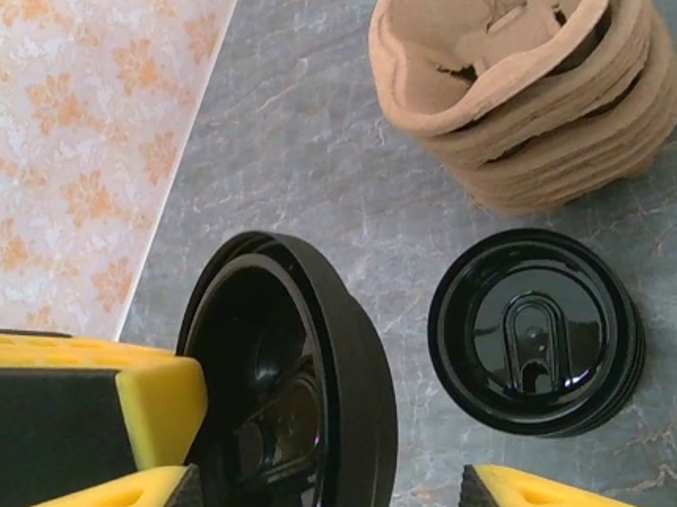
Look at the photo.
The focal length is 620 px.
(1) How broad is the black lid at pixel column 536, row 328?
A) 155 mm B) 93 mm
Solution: B)
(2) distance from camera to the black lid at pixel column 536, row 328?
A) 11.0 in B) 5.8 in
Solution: A)
